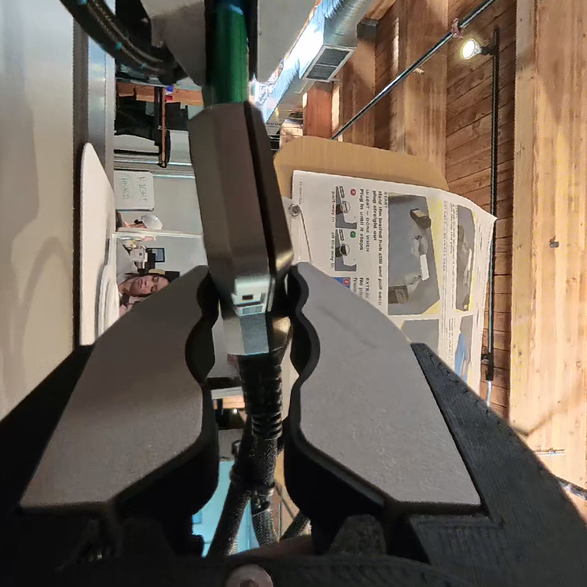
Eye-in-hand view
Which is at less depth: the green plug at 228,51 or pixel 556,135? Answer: the green plug at 228,51
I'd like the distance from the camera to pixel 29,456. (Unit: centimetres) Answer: 6.6 cm
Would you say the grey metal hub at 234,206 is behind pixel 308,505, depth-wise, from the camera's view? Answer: yes
